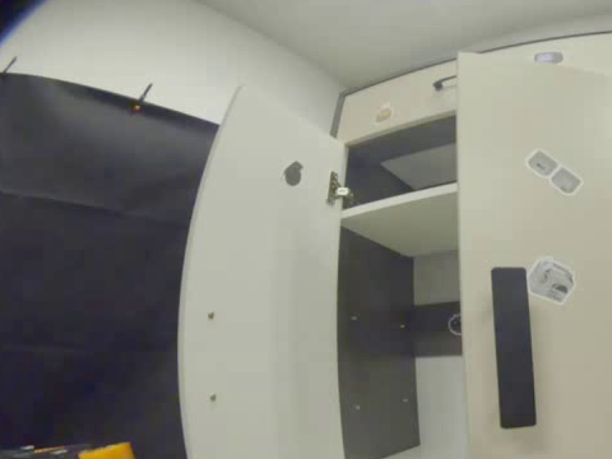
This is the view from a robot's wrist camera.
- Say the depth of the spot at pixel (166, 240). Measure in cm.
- Approx. 95.4 cm.
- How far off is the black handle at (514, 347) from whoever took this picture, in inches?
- Approx. 11.5 in.
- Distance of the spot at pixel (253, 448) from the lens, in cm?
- Approx. 41.8 cm.
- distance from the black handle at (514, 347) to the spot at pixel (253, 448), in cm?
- Approx. 32.8 cm.
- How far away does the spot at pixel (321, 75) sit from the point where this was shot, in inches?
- Approx. 83.8 in.
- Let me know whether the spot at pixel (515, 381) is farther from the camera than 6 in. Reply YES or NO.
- YES.
